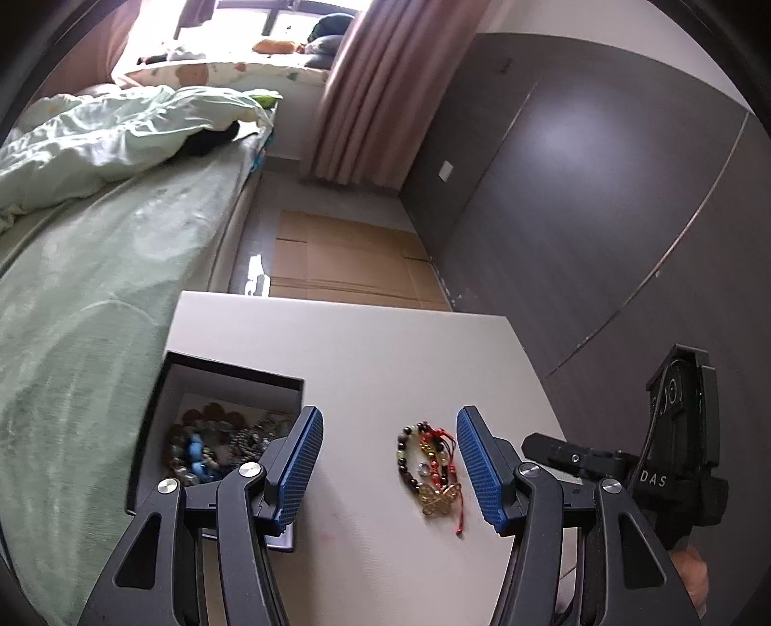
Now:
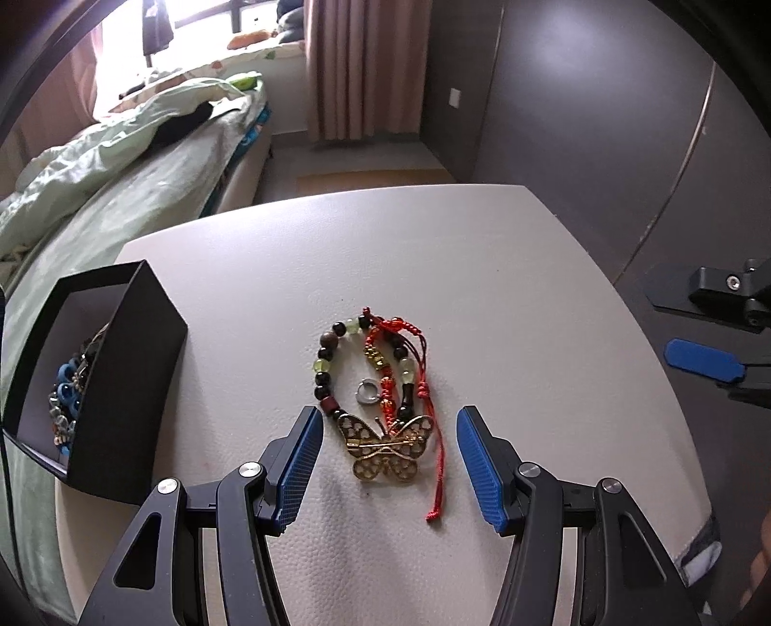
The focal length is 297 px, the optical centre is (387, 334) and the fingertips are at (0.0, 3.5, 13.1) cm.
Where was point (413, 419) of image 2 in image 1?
[451, 484]
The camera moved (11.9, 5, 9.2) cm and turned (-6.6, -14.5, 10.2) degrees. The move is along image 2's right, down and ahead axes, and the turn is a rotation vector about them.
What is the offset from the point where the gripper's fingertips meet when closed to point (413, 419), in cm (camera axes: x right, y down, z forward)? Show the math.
Match in image 1: (451, 484)
Lens distortion: too large to triangulate
Depth by eye ≈ 12.5 cm
Right of the camera = (x − centre x) × depth ÷ focal length = (413 − 387) × 12.5 ÷ 297 = 1.1 cm
Down from the camera = (y − centre y) × depth ÷ focal length = (419 − 334) × 12.5 ÷ 297 = 3.6 cm
Offset = (right, down, depth) − fingertips = (1.1, 3.6, 12.5) − (0.0, 3.5, 13.1) = (1.1, 0.1, -0.6) cm
Would closing now pinch that exact spot? yes
